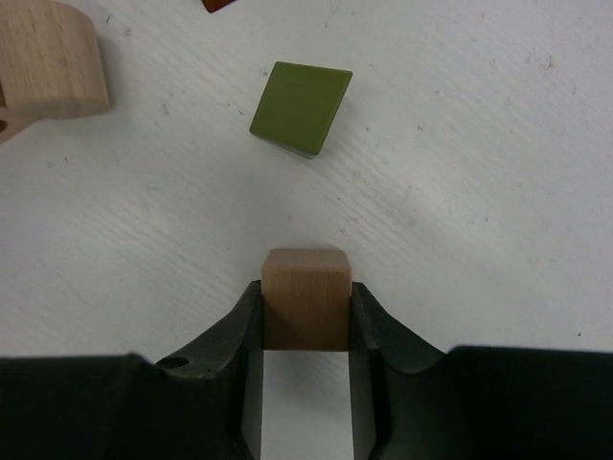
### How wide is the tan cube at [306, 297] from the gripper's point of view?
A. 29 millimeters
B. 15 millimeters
A

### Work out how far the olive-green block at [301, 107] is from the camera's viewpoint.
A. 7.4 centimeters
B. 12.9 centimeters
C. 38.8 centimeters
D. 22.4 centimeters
B

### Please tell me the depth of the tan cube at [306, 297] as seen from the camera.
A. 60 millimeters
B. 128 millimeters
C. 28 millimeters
B

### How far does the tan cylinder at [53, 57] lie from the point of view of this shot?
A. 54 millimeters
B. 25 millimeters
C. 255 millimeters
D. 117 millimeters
D

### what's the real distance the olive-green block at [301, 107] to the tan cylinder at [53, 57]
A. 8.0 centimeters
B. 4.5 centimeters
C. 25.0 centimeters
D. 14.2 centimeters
A

